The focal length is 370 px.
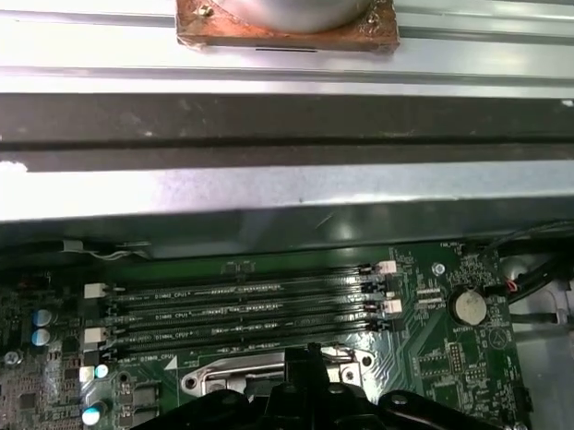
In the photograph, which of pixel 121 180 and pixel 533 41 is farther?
pixel 533 41

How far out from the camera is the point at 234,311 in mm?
192

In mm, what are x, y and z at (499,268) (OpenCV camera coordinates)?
(133, 33, 227)

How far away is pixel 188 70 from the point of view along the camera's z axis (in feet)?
0.789

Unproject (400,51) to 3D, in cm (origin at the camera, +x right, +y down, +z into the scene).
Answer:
(8.4, -12.2, 27.4)

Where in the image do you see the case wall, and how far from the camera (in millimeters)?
(267, 193), 55 millimeters

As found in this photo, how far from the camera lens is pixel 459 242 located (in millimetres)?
225

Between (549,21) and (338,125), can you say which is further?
(549,21)

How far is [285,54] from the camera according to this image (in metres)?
0.256

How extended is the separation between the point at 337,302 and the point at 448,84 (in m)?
0.187

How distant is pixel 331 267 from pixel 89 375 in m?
0.134

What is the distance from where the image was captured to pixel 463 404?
8.07 inches

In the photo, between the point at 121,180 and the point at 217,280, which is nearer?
the point at 121,180

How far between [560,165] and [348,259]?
0.484 feet

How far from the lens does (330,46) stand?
260 mm

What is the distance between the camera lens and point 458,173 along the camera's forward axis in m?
0.062

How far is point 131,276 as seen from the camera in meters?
0.187

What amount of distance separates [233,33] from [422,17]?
149 millimetres
